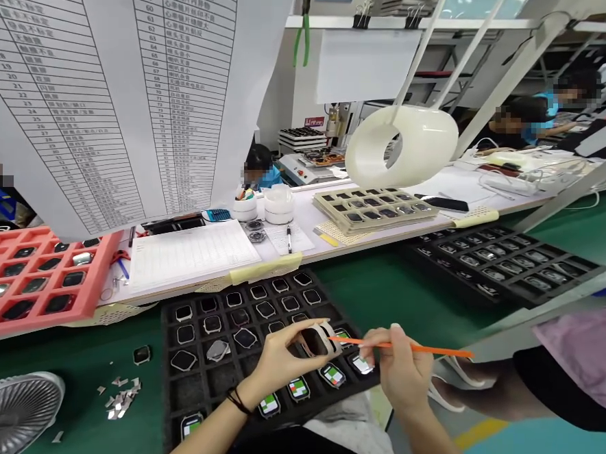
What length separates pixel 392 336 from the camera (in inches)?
10.03

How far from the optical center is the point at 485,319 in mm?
740

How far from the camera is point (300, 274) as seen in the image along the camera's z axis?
2.177ft

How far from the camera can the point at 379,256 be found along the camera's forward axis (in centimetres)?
82.7

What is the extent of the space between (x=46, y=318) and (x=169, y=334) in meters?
0.240

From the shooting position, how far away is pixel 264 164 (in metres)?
1.053

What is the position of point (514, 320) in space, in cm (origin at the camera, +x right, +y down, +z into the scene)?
(63.5, 38.1, 77.4)

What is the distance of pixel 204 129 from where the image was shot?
210 millimetres

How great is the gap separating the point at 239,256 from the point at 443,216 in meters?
0.639

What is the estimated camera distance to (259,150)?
1.013 meters

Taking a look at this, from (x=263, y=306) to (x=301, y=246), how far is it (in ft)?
0.766

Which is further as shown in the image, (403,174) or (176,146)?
(403,174)

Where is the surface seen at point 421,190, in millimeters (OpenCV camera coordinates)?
(434, -180, 912)

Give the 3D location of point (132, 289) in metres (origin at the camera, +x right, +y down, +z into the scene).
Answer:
(-0.370, 0.181, 0.416)

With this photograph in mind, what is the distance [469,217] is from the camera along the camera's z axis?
2.577 ft

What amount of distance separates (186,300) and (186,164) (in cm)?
51.7

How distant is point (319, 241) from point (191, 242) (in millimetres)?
347

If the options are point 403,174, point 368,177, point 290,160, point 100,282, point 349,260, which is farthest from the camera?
point 290,160

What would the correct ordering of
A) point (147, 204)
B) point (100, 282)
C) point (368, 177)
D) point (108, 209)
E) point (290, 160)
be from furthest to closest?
point (290, 160) > point (100, 282) > point (368, 177) > point (147, 204) > point (108, 209)

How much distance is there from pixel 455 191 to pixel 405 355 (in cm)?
88.2

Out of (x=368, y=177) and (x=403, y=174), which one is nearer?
(x=403, y=174)

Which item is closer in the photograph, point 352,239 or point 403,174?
point 403,174

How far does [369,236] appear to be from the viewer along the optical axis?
658 mm
